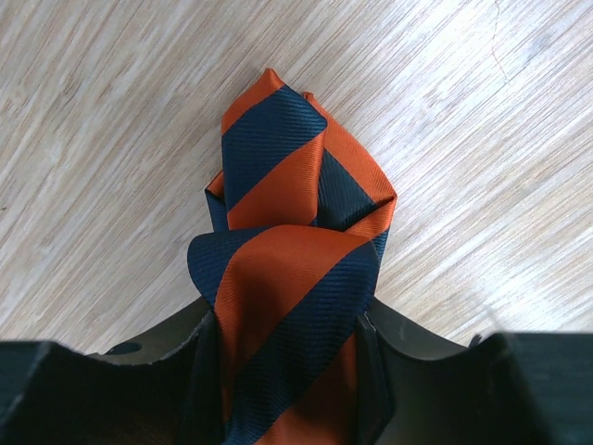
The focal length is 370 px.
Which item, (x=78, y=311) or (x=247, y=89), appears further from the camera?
(x=78, y=311)

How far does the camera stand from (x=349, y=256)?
0.101 m

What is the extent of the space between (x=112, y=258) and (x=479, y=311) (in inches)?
6.30

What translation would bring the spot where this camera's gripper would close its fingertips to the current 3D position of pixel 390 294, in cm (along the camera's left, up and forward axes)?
(-4.4, -1.2, 0.8)

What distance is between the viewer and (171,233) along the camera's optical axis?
5.66 inches

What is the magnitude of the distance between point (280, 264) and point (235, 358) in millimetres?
29

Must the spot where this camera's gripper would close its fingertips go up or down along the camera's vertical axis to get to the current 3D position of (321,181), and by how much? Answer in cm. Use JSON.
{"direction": "up", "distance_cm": 3.2}

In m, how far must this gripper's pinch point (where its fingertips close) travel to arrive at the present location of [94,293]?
0.086

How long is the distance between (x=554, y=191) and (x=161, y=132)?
0.477 ft

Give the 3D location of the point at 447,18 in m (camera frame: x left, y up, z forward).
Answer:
(-0.046, 0.063, 0.110)

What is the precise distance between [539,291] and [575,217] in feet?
0.118

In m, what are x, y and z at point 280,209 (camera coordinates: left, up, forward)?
(0.005, 0.005, 0.117)

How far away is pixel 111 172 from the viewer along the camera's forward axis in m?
0.132

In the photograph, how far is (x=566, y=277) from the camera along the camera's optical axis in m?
0.153

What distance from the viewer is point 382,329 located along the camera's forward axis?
0.079m

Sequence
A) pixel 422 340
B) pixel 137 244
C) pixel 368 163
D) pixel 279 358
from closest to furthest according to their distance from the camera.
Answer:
1. pixel 422 340
2. pixel 279 358
3. pixel 368 163
4. pixel 137 244

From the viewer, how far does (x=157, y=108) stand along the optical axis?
12.2 centimetres

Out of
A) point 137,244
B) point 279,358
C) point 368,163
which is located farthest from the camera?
point 137,244

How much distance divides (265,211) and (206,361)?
59 mm

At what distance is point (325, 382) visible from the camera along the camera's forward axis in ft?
0.328

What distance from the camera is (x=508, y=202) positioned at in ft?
0.452

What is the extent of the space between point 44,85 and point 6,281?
89mm

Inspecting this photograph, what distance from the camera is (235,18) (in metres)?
0.110

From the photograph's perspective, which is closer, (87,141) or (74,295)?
(87,141)

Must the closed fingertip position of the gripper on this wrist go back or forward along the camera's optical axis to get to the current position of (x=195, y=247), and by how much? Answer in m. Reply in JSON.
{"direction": "back", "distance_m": 0.041}

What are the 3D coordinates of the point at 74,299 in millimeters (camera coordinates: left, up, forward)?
(98, -33, 159)

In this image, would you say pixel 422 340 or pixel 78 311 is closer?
pixel 422 340
